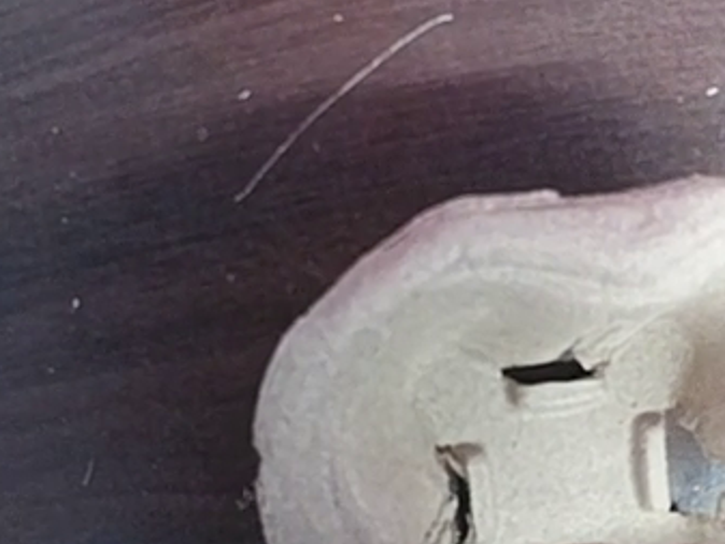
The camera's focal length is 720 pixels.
1. I want to know how far the surface at (375, 52) is from the camera.
A: 8.1 inches B: 5.3 inches C: 3.5 inches
B
2. What distance is the surface at (672, 142) from the camera at?
A: 5.4 inches B: 16.4 inches C: 3.1 inches D: 9.4 inches
A
3. Quick one: depth of the surface at (655, 46)?
A: 5.4 inches B: 3.4 inches
A
4. What's the range from the camera to the surface at (87, 364)?
A: 5.2 inches B: 3.2 inches
A
5. What's the distance to the surface at (74, 422) from the camera position?
A: 5.2 inches B: 11.4 inches
A
6. how far away is the surface at (661, 471) from the camera in this shot
A: 10.3 inches B: 2.6 inches C: 5.1 inches
C
